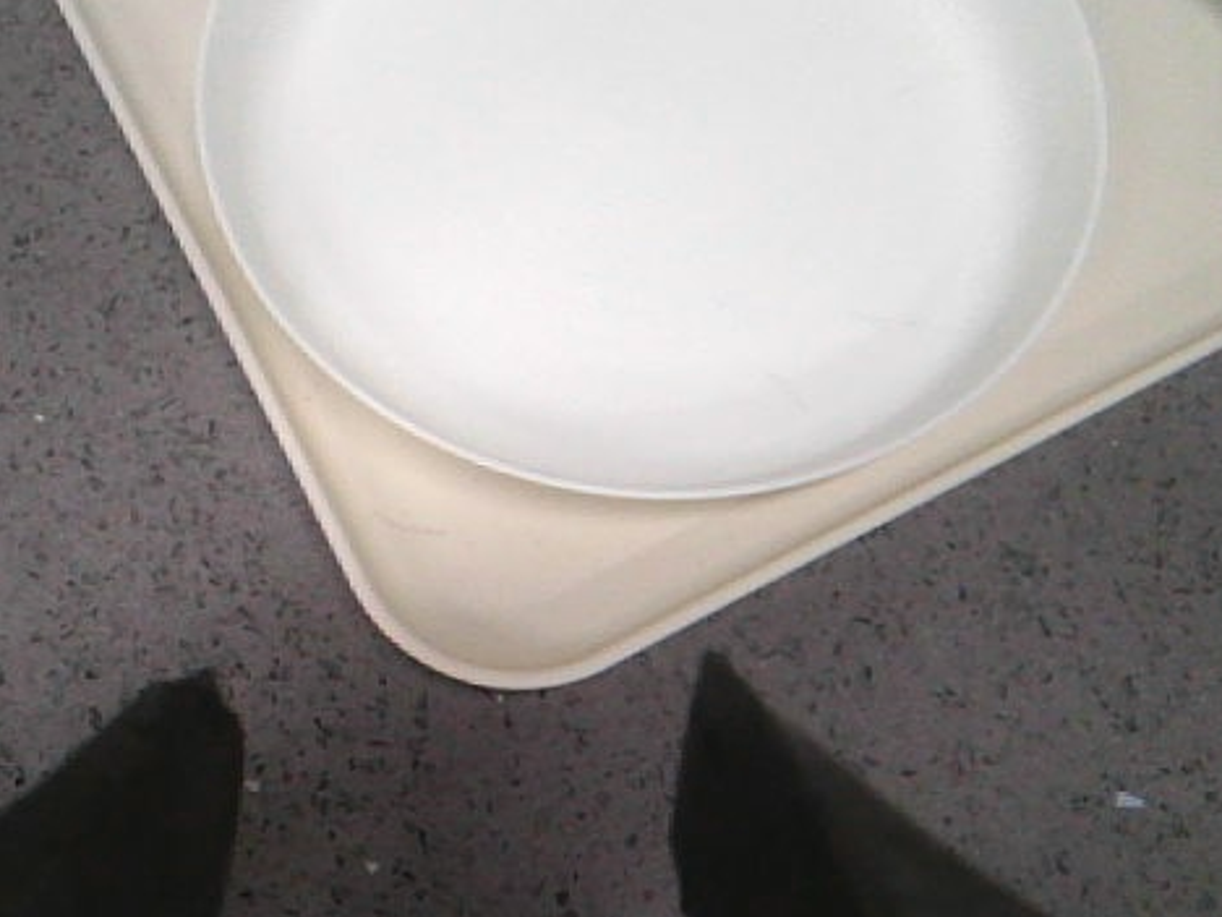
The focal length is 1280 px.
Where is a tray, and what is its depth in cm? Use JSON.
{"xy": [505, 581], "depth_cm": 24.5}
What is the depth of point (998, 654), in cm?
24.0
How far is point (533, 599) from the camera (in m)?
0.243
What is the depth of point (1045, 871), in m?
0.226
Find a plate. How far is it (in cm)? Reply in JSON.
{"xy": [669, 202], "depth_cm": 27.5}
